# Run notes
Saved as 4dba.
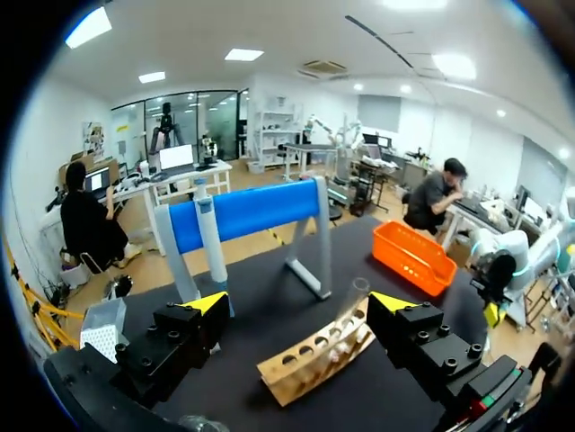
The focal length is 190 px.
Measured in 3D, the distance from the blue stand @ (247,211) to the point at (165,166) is 180.3 cm.
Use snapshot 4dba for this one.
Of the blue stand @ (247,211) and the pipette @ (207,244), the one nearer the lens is the pipette.
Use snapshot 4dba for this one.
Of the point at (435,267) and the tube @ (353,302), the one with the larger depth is the point at (435,267).
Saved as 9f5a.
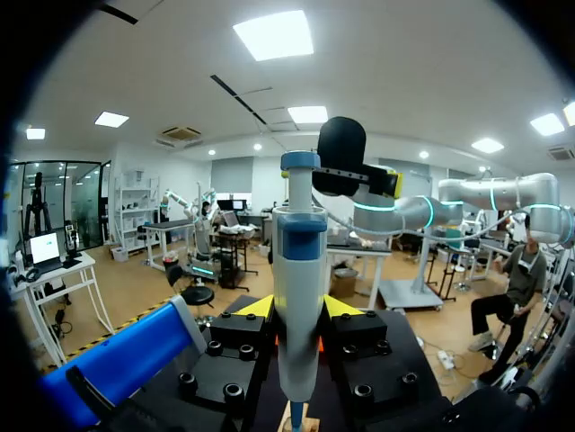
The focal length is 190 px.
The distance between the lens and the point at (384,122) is 274.2 cm.
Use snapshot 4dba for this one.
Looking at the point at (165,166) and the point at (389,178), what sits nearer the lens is the point at (165,166).
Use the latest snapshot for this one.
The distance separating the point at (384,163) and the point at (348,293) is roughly 410.6 cm.
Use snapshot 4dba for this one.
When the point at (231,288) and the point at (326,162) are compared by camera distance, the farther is the point at (326,162).
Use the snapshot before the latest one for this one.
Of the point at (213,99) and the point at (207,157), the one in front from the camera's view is the point at (207,157).
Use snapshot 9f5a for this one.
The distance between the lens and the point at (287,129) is 352.2 cm.
